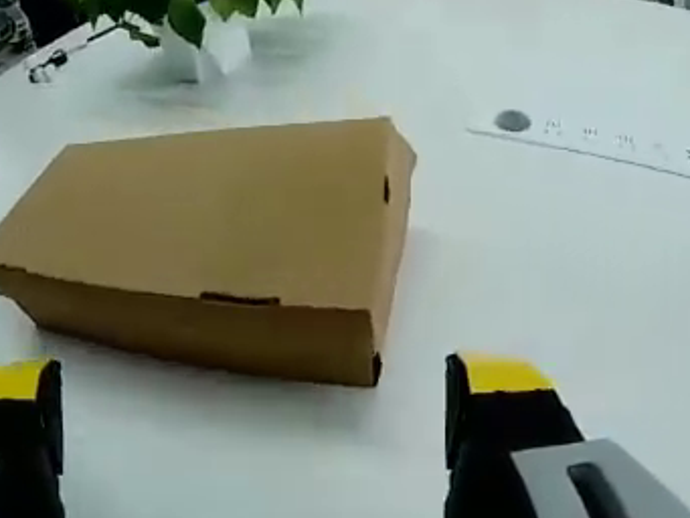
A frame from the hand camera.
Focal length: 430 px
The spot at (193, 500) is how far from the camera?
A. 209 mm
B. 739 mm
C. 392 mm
A
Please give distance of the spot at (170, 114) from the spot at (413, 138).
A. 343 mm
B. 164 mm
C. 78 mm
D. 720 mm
A
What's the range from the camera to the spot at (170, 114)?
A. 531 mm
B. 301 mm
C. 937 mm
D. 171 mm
A
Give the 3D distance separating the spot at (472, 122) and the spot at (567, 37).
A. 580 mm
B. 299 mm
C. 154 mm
B
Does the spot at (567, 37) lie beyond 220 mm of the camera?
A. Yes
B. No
A
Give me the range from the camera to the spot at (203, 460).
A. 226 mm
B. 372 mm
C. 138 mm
A
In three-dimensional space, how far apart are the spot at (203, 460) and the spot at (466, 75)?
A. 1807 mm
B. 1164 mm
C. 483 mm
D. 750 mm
C
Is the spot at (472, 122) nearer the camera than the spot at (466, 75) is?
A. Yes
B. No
A
